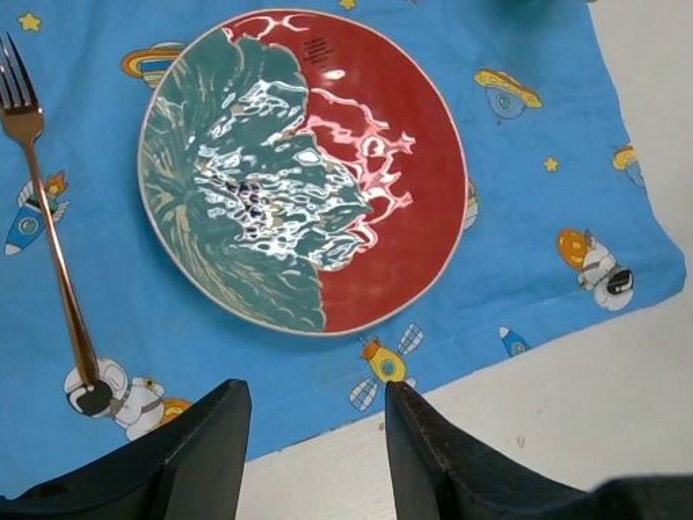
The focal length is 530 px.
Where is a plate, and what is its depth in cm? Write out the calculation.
Pixel: (301, 170)
Edge pixels: (202, 37), (405, 308)
Apparent size = sqrt((405 - 202)**2 + (308 - 37)**2) = 339 px
True size ~ 21.2 cm
Depth = focal length * true size / apparent size = 530 * 21.2 / 339 = 33.1 cm
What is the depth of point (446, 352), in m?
0.377
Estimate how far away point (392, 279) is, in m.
0.352
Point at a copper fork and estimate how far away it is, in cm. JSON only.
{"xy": [22, 118], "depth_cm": 31.9}
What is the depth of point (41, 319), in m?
0.314
